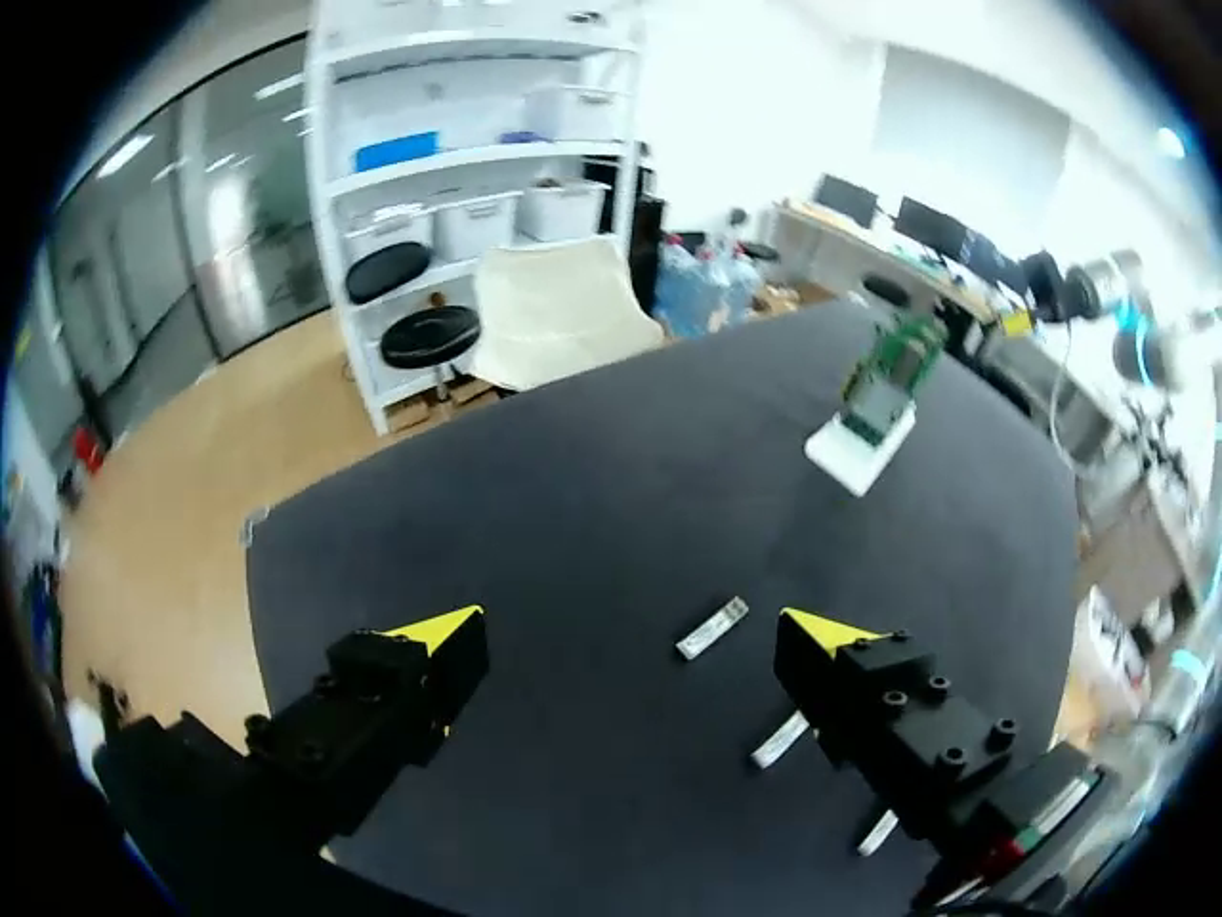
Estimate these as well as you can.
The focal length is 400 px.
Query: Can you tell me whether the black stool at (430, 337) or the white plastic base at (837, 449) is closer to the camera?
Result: The white plastic base.
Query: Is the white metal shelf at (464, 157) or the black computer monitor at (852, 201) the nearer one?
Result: The white metal shelf.
